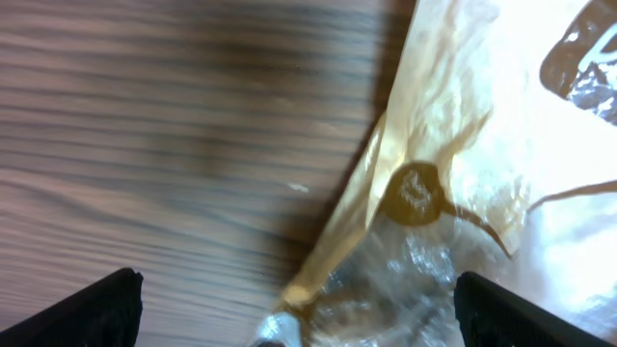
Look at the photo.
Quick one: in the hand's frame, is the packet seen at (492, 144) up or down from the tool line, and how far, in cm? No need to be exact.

up: 3

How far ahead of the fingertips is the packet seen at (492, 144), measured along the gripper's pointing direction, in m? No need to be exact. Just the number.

0.05

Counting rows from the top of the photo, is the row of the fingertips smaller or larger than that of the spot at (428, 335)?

smaller

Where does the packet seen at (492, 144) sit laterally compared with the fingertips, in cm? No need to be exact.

right: 8

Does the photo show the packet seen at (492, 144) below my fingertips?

no

